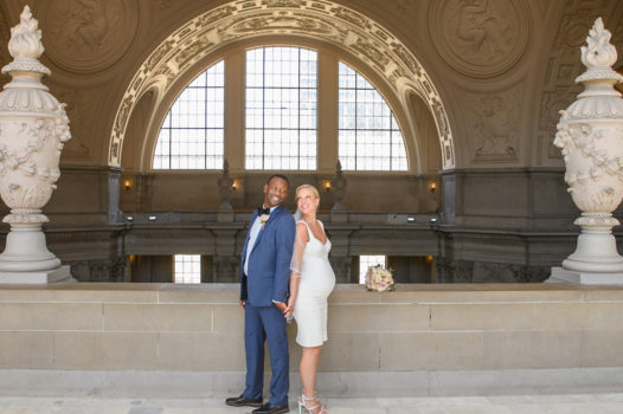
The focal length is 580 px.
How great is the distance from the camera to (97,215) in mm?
18242

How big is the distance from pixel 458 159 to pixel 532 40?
13.6ft

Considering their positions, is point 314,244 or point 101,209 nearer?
point 314,244

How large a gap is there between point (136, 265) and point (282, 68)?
33.2 ft

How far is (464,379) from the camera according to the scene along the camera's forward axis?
5.56m

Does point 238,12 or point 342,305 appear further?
point 238,12

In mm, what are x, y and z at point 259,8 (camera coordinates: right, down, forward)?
(-1785, -6873, 19947)

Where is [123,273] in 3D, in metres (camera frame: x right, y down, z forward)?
(-6.36, 2.27, 19.54)

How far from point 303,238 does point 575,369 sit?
10.1 feet

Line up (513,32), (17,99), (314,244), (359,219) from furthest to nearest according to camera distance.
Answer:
(359,219)
(513,32)
(17,99)
(314,244)

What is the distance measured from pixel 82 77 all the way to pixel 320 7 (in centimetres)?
806

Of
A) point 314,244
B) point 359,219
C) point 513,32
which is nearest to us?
point 314,244

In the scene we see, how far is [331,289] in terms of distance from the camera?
16.0 ft

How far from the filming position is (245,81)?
24.3 meters

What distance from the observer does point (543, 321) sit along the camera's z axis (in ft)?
18.5

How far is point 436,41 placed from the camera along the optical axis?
18.4 metres

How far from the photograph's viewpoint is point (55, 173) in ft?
19.7

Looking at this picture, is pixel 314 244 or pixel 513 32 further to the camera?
pixel 513 32

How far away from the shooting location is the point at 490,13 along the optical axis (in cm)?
1758

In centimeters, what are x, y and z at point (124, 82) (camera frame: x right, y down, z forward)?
(-589, -394, 1816)

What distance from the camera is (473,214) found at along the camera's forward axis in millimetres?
18675

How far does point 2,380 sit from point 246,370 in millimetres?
2302

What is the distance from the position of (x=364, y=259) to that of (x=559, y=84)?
974 centimetres
